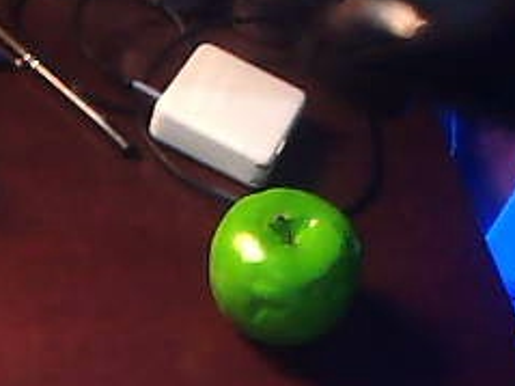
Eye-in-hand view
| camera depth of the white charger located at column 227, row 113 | 605 mm |
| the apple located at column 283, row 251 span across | 78 mm |
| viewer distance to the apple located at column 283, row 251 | 494 mm |
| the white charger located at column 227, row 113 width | 79 mm |
